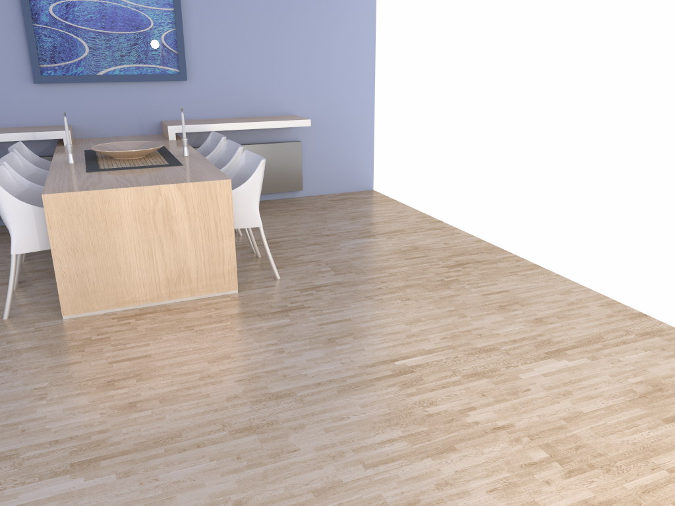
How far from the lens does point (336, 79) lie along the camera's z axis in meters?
5.91

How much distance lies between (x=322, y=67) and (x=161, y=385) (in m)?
4.08

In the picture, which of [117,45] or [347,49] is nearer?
[117,45]

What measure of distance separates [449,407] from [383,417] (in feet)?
0.94

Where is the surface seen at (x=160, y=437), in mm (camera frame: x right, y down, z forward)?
(-687, 715, 2268)

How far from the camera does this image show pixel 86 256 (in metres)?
3.24

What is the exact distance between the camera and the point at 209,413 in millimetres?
2416

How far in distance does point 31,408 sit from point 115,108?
11.3 ft

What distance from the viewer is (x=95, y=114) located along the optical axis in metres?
5.17

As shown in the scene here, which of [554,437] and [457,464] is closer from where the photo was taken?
[457,464]

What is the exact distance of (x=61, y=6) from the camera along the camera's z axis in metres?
4.77

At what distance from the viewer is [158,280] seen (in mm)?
3433

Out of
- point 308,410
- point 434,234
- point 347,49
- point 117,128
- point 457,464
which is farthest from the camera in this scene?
point 347,49

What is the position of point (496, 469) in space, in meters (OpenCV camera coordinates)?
(0.56, 0.77, 2.08)

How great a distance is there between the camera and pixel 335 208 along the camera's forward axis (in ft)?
18.6

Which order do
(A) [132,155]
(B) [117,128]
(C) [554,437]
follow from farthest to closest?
1. (B) [117,128]
2. (A) [132,155]
3. (C) [554,437]

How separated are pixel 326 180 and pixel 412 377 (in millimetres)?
3787

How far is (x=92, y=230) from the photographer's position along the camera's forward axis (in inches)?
126

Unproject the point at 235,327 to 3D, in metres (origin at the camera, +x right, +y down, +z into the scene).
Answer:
(-0.56, 0.40, 3.19)

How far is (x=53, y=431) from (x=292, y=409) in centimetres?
94

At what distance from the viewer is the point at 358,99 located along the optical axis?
607cm

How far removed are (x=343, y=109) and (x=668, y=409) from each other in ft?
14.4

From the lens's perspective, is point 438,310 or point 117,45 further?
point 117,45
